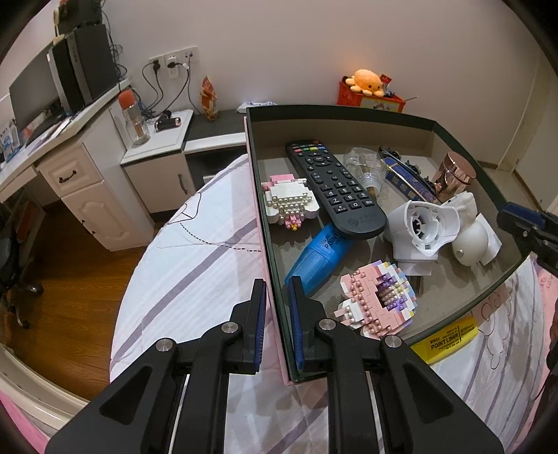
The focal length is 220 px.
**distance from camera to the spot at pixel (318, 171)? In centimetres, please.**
It's roughly 18.7 centimetres from the lens.

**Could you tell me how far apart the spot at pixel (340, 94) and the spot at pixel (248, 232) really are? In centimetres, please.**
About 117.6 centimetres apart.

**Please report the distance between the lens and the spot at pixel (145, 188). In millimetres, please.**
It's roughly 868 millimetres from the lens.

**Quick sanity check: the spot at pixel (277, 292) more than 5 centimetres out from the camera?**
yep

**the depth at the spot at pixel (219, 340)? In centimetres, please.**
It's about 6.8 centimetres away.

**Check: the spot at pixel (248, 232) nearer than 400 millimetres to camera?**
yep

